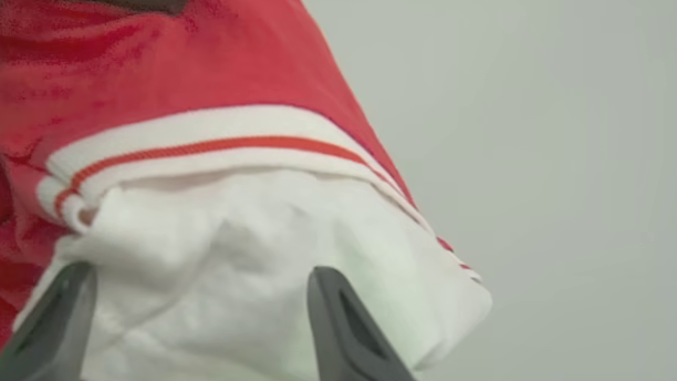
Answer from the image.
Euclidean the surface at <530, 126>–the surface at <642, 319> = 8.2 inches
the surface at <512, 157> camera range = 24.1 inches
extra camera distance the surface at <364, 14> compared to the surface at <665, 23> = 4.6 inches
distance the surface at <512, 157> to the surface at <665, 23> = 6.7 inches
